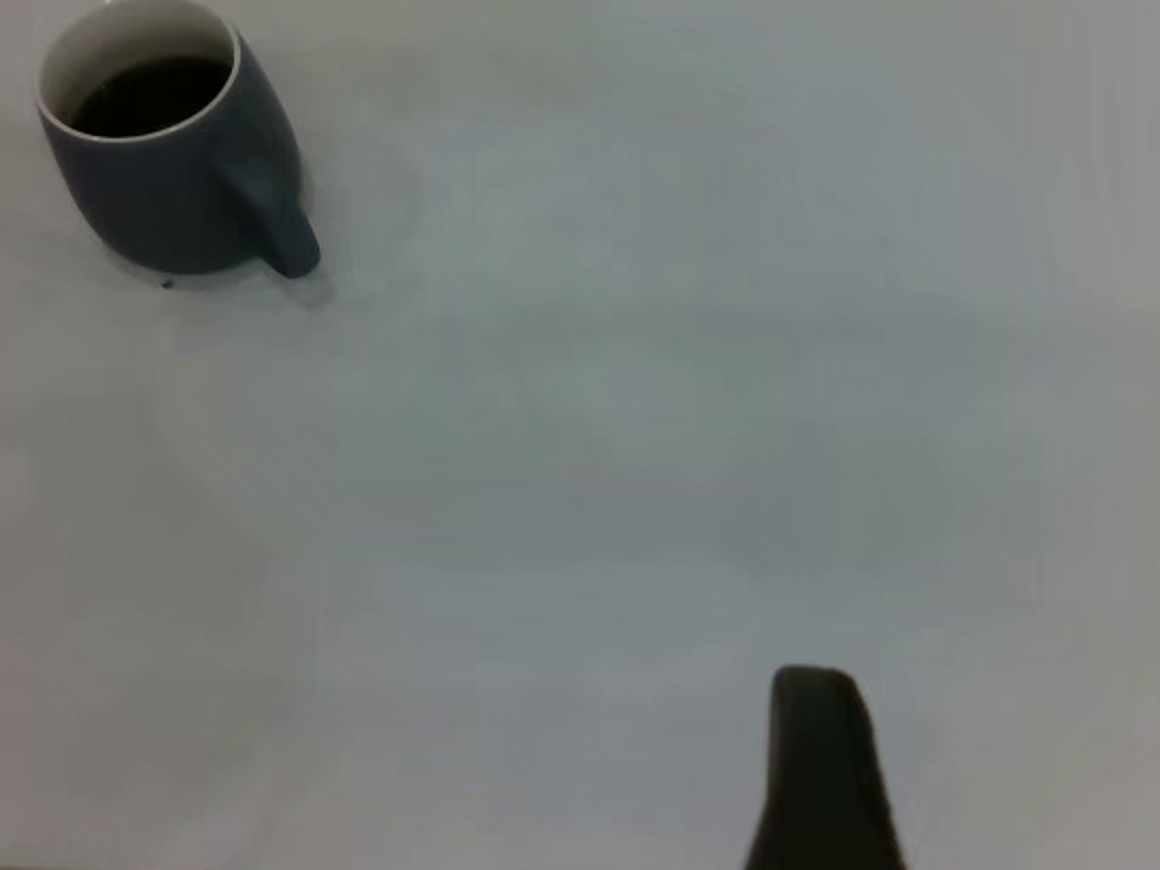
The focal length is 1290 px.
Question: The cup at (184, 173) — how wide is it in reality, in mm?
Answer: around 90 mm

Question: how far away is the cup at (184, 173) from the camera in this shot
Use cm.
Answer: around 50.7 cm

